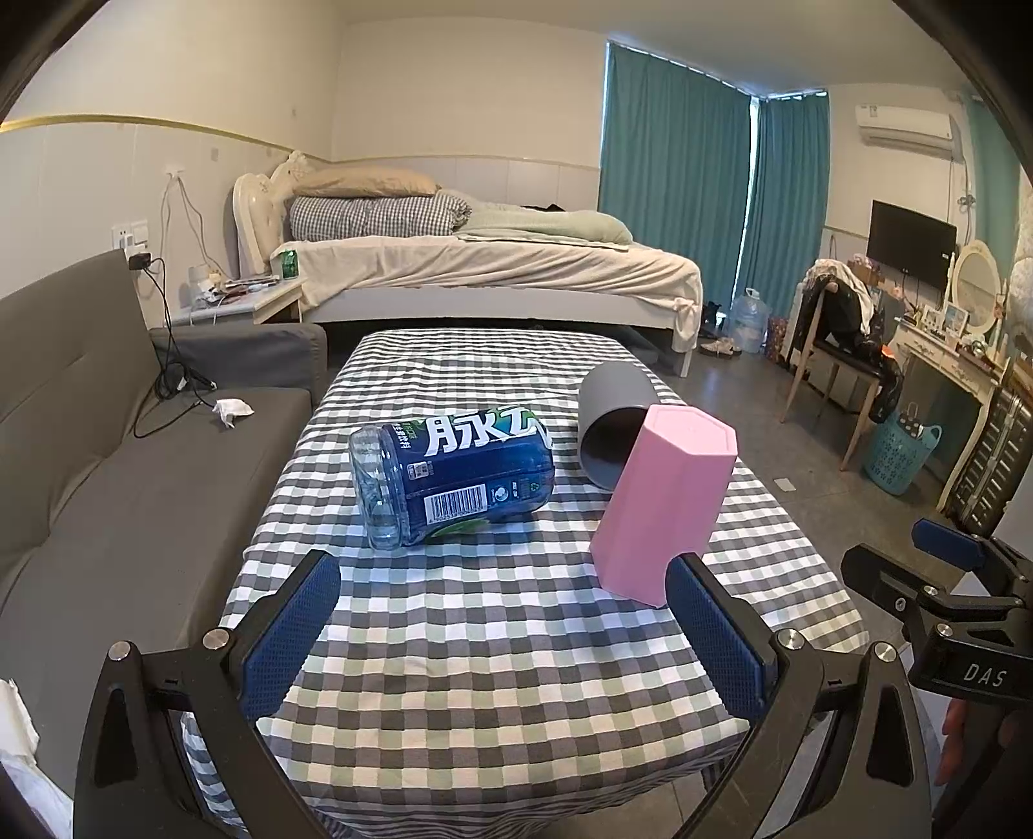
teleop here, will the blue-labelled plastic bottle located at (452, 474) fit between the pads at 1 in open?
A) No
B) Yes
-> A
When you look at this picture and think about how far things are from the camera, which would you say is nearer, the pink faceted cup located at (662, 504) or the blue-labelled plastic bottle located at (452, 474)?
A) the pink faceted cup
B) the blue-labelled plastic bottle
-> A
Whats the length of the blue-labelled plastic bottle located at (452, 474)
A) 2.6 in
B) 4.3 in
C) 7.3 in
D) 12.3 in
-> B
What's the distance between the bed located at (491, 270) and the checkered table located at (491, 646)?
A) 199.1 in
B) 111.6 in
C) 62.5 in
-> C
